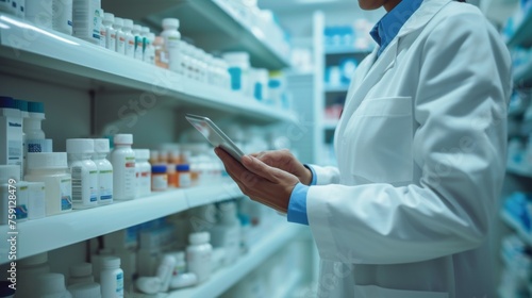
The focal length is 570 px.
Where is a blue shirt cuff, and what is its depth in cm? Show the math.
Pixel: (298, 204)
Opposite edges: (297, 222), (300, 183)
Span in pixels = sqrt((300 - 297)**2 + (222 - 183)**2) = 39 px
Physical span ~ 6.6 cm
Depth = focal length * physical span / span in pixels = 570 * 6.6 / 39 = 96.5 cm
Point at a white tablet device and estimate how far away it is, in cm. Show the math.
Pixel: (214, 135)
Opposite edges: (186, 114), (240, 156)
Span in pixels = sqrt((240 - 186)**2 + (156 - 114)**2) = 68 px
Physical span ~ 11.7 cm
Depth = focal length * physical span / span in pixels = 570 * 11.7 / 68 = 98.1 cm
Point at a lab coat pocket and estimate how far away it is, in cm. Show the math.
Pixel: (382, 139)
Opposite edges: (380, 181), (383, 98)
Span in pixels = sqrt((383 - 380)**2 + (181 - 98)**2) = 83 px
Physical span ~ 14.4 cm
Depth = focal length * physical span / span in pixels = 570 * 14.4 / 83 = 98.9 cm
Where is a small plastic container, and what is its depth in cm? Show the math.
Pixel: (83, 172)
Opposite edges: (79, 138), (86, 208)
Span in pixels = sqrt((86 - 79)**2 + (208 - 138)**2) = 70 px
Physical span ~ 11.9 cm
Depth = focal length * physical span / span in pixels = 570 * 11.9 / 70 = 96.9 cm
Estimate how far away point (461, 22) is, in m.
0.910
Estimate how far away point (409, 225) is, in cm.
89.2
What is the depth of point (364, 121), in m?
1.018
